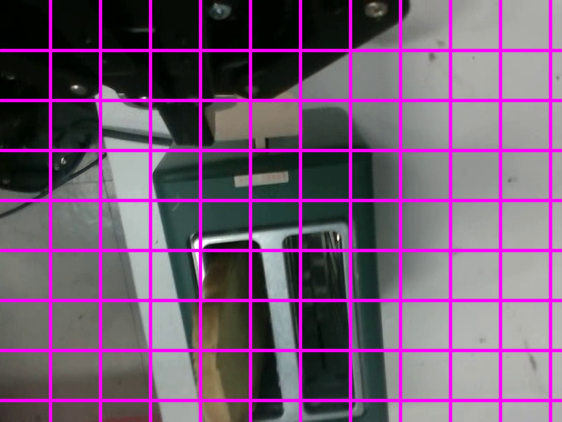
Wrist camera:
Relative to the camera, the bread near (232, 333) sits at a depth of 310 millimetres.
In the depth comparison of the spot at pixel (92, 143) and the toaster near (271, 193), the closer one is the toaster near (271, 193).
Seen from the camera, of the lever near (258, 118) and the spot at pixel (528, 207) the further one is the spot at pixel (528, 207).
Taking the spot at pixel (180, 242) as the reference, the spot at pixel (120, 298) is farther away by 844 millimetres.
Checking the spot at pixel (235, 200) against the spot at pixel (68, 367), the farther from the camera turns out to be the spot at pixel (68, 367).
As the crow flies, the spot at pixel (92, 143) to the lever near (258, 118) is 815 millimetres.
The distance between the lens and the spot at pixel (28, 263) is 1127 millimetres.
